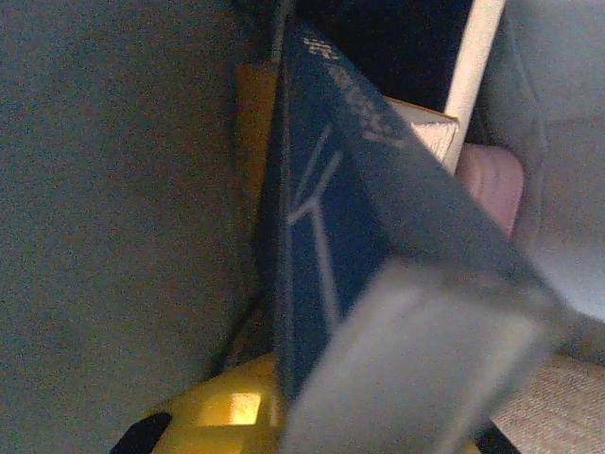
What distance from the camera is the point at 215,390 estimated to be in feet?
0.231

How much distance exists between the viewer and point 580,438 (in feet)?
0.554

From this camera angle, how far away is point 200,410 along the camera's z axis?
6.3 cm

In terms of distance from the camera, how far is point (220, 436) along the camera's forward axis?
2.28 inches

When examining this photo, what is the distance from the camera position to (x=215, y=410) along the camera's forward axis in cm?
6.4

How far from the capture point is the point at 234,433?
0.058m

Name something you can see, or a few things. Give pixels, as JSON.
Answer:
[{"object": "blue book", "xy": [340, 235]}]

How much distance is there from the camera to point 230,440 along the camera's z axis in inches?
2.28

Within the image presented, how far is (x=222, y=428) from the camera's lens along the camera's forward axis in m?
0.059
